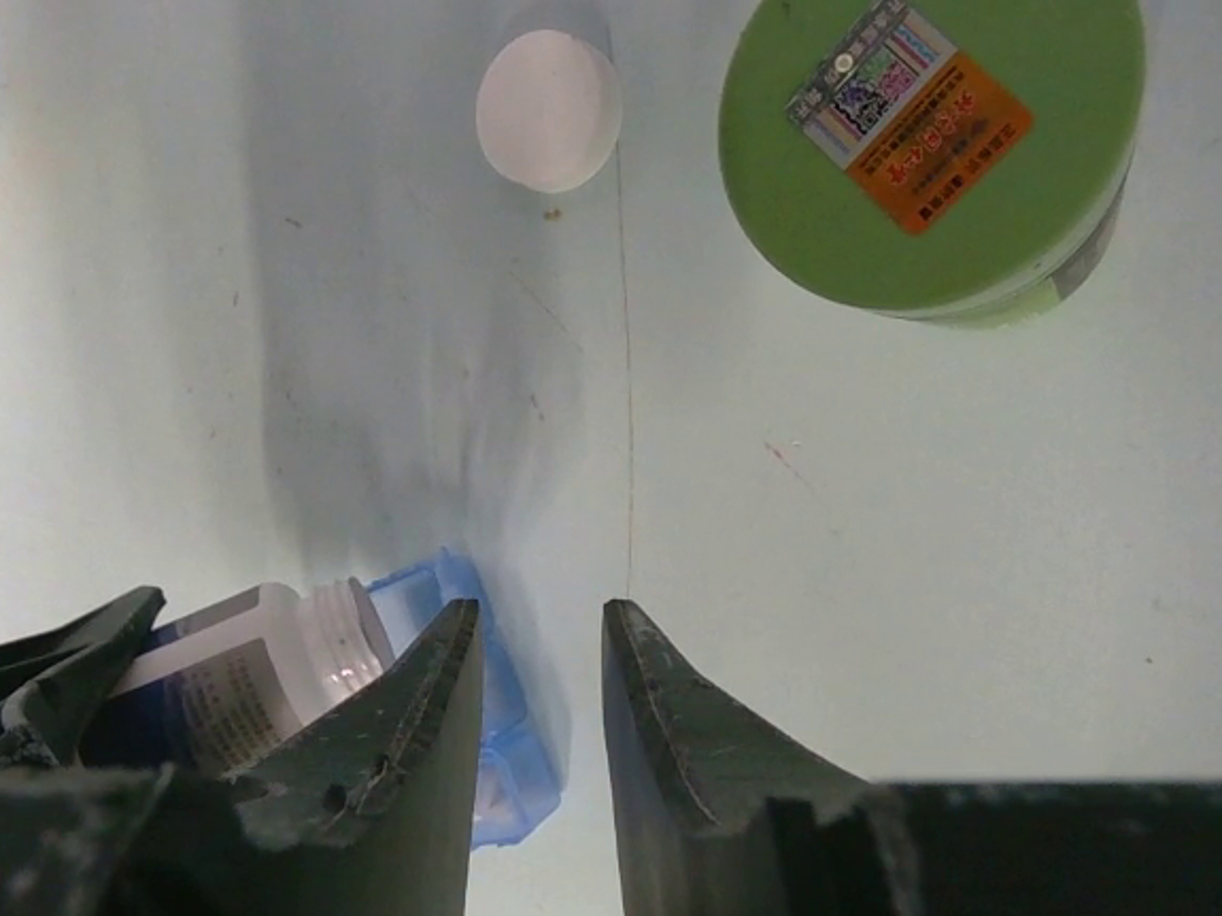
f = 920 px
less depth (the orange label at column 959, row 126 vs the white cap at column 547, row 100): The orange label.
